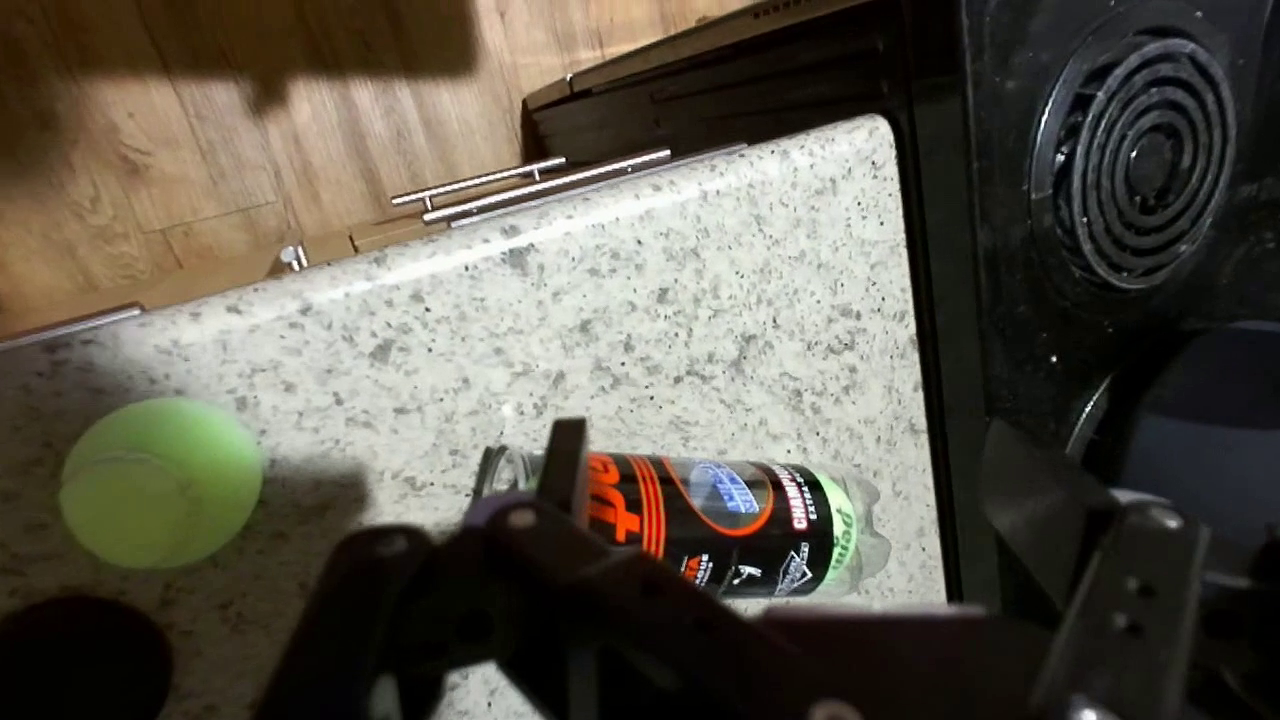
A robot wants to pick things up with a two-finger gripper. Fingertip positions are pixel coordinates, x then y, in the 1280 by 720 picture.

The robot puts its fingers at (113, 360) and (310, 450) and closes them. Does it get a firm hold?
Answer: No

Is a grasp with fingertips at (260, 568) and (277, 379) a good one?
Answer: No

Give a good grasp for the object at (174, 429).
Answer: [[45, 435], [281, 509]]

